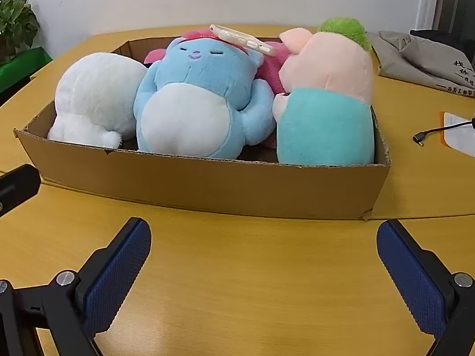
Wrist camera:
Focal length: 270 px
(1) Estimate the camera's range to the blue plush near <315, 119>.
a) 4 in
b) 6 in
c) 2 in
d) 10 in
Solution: d) 10 in
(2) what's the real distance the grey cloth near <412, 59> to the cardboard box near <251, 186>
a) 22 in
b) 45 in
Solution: a) 22 in
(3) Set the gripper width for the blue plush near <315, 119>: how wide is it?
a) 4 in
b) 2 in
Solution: a) 4 in
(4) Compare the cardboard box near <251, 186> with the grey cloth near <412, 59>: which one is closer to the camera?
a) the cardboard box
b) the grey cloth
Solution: a) the cardboard box
